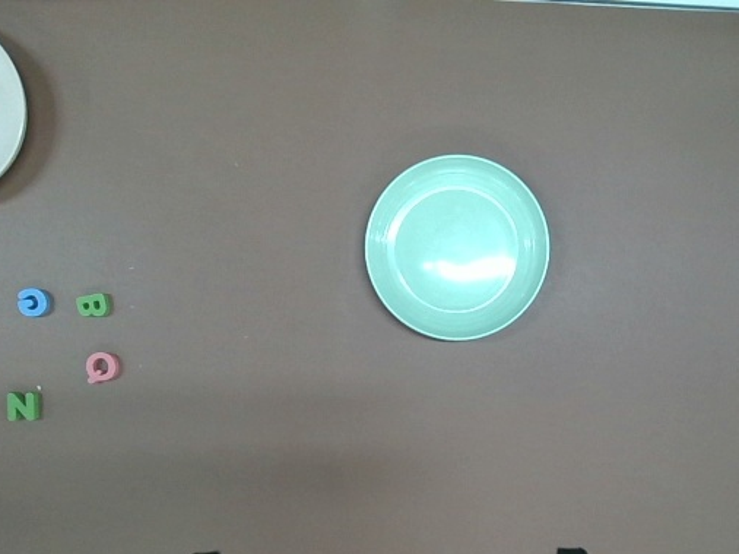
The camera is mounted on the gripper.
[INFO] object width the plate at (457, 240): 7.7 inches
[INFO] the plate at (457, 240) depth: 24.6 inches
